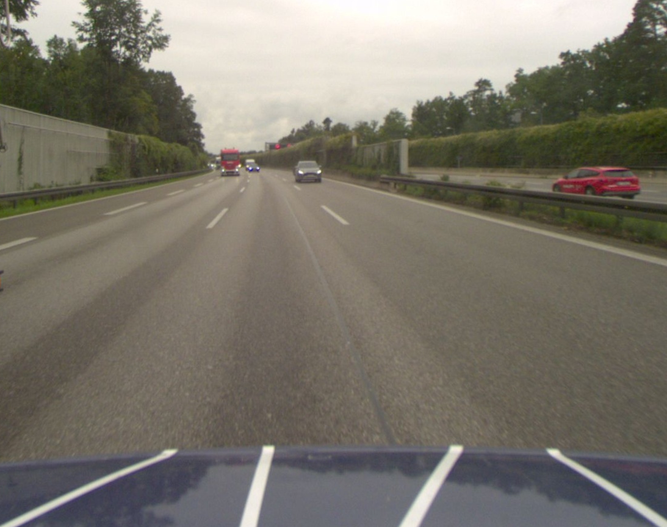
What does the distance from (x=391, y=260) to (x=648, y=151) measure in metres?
39.7

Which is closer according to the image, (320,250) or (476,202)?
(320,250)

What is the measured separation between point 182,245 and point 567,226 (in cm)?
857

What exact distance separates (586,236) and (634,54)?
72.3m

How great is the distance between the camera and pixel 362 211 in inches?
732

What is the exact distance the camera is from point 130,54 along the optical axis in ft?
213

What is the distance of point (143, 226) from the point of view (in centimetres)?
1507

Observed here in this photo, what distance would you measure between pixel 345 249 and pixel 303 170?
1334 inches

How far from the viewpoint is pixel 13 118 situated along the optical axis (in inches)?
906

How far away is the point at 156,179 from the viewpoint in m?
47.6

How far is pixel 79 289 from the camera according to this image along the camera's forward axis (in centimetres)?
750

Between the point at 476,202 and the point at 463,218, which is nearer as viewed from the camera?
the point at 463,218

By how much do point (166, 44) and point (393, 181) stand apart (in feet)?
166

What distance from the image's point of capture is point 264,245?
1134cm

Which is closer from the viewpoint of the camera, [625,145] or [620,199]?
[620,199]

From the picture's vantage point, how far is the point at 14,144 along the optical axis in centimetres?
2331

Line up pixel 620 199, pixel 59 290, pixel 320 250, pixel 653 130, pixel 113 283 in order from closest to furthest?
pixel 59 290 < pixel 113 283 < pixel 320 250 < pixel 620 199 < pixel 653 130

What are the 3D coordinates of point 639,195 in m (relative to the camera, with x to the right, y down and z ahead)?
(11.28, -2.72, 22.22)

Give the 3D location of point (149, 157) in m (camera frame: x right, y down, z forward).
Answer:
(-18.07, -10.16, 51.03)

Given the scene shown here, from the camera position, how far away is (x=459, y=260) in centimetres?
970

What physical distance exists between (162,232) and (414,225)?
6349mm

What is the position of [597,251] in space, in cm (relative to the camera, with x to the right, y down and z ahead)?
(452, -30, 1047)

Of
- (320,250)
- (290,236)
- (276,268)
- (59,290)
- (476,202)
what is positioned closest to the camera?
(59,290)
